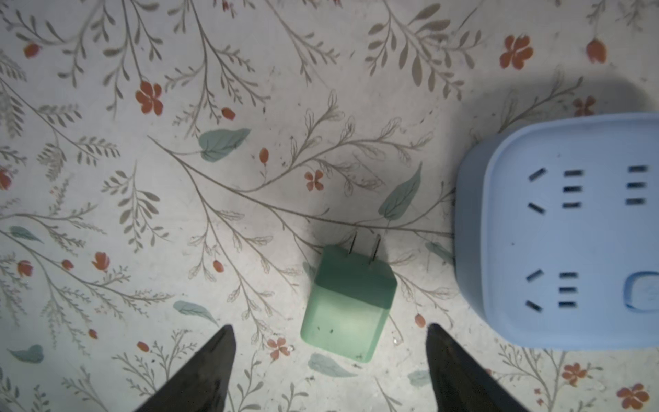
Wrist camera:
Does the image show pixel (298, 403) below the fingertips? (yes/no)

yes

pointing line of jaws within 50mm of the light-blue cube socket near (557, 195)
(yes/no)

no

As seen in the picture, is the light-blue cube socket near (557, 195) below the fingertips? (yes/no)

no

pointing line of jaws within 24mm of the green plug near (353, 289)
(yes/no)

yes

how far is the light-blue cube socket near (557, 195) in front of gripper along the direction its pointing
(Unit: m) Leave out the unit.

0.033

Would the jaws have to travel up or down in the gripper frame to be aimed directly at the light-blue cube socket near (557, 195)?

up

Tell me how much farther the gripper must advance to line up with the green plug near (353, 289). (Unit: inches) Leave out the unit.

0.9

